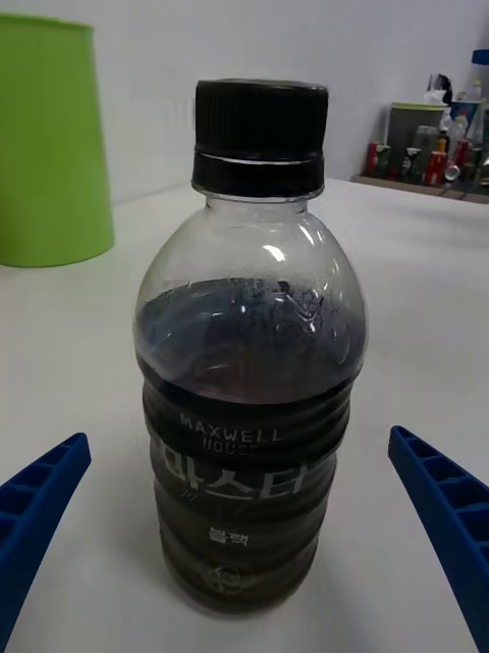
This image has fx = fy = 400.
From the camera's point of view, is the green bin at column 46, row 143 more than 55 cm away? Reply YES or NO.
NO
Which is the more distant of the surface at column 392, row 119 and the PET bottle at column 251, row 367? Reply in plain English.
Of the surface at column 392, row 119 and the PET bottle at column 251, row 367, the one farther from the camera is the surface at column 392, row 119.
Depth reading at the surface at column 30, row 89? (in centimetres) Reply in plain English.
The surface at column 30, row 89 lies at roughly 35.1 cm from the camera.
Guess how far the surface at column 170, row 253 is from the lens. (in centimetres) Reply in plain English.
The distance from the camera to the surface at column 170, row 253 is 10.6 cm.
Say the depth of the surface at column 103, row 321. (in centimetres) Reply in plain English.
From the viewpoint of this photo, the surface at column 103, row 321 is 34.5 cm away.
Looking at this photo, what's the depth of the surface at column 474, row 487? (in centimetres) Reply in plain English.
The picture puts the surface at column 474, row 487 at a depth of 10.9 cm.
